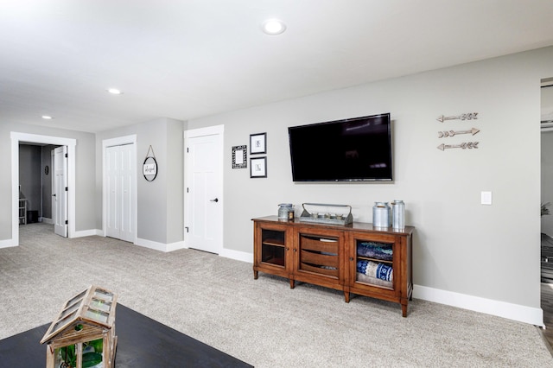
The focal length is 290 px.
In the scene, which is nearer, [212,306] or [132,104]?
[212,306]

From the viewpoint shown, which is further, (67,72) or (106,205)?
(106,205)

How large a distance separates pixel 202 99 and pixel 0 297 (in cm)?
311

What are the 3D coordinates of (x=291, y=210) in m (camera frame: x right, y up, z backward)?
(0.19, -0.32, -3.55)

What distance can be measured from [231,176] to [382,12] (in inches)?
125

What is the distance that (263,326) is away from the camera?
2.40 metres

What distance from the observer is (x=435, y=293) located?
292 centimetres

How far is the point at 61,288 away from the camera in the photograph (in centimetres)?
323

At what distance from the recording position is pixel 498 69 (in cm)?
264

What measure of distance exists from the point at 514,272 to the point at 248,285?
102 inches

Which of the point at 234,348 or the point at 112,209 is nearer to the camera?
the point at 234,348

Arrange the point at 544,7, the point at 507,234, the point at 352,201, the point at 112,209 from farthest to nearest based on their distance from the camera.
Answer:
1. the point at 112,209
2. the point at 352,201
3. the point at 507,234
4. the point at 544,7

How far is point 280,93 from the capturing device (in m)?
3.67

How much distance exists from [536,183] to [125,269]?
4701mm

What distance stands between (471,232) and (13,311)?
4348 millimetres

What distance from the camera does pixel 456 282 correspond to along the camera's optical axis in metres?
2.82

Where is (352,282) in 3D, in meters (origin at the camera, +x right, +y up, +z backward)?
(0.76, -0.98, -2.85)

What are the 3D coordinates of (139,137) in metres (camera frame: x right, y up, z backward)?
(-2.62, 0.88, -5.52)

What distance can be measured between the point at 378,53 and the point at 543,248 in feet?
11.2

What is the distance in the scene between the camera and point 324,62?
274 cm

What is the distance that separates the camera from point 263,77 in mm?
3107

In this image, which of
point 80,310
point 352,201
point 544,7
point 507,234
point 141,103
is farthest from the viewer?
point 141,103

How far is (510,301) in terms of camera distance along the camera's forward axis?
8.48ft
